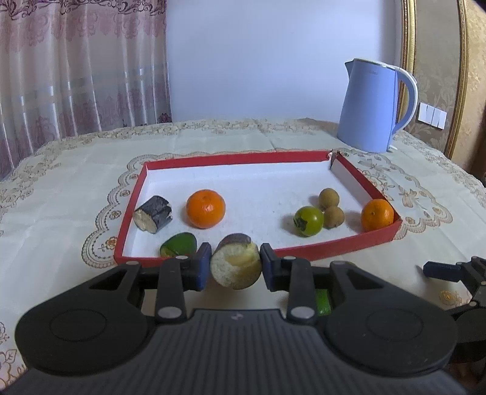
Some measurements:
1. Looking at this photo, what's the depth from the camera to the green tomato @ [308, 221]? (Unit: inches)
It's about 9.0 in away.
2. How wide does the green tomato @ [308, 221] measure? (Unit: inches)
Probably around 1.3 in.
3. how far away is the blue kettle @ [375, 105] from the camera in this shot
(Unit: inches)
I'd estimate 17.2 in.
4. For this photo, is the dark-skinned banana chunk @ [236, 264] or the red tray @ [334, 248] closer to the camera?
The nearer one is the dark-skinned banana chunk.
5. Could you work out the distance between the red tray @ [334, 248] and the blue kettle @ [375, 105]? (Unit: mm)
Best guess: 423 mm.
